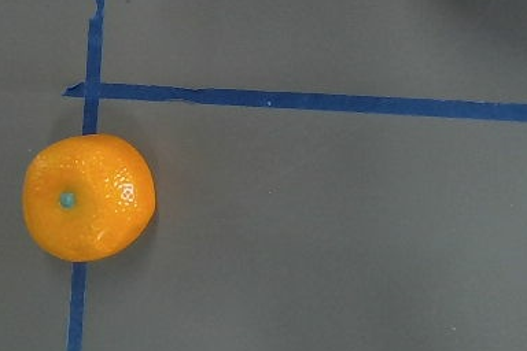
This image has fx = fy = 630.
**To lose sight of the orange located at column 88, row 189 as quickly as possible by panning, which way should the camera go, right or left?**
Right

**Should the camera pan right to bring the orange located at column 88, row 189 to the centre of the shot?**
No

